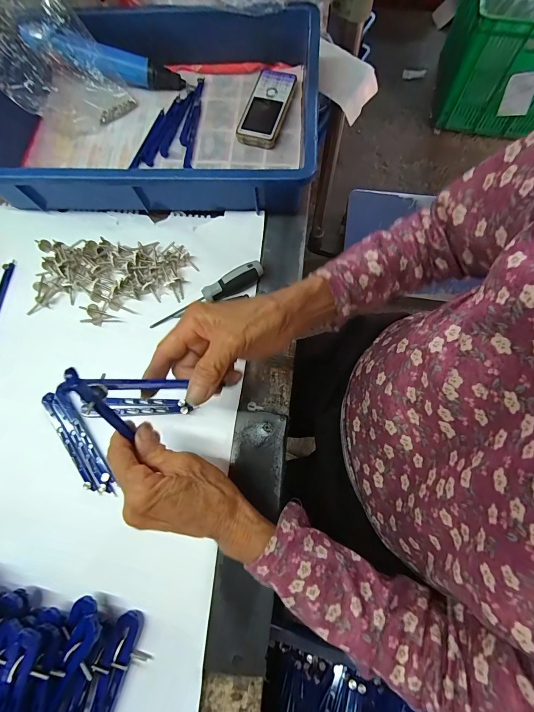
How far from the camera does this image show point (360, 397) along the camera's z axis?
32.9 centimetres

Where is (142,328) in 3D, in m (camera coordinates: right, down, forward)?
(-0.149, -0.033, 0.383)

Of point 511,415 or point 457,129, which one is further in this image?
point 457,129

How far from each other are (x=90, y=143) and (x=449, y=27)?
7.184 feet

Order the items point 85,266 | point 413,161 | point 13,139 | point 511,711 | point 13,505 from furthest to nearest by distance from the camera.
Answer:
point 413,161 > point 13,139 > point 85,266 > point 13,505 > point 511,711

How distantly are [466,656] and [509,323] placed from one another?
0.723ft

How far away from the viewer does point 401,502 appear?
0.283 m

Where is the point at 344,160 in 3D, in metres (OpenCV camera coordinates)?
(0.367, -0.922, 1.509)

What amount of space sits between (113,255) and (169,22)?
368 millimetres

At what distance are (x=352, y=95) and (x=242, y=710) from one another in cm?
78.0

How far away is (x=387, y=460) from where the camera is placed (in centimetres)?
30.0

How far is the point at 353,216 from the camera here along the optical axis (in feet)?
3.892

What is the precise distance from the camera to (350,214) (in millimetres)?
1188

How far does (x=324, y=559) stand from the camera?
0.233 meters

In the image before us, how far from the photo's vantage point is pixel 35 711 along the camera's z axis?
0.241m

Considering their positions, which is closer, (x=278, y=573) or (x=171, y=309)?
(x=278, y=573)

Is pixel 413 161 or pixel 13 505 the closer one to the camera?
pixel 13 505

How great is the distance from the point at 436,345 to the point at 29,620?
15.48 inches

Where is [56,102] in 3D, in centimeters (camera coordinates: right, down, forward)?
(-30.3, -36.5, 46.0)

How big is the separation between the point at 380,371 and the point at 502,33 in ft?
5.051

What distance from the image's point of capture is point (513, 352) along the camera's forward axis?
0.636 ft

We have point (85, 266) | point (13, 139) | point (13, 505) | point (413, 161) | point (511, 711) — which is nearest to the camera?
point (511, 711)

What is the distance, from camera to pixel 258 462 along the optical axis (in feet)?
1.032
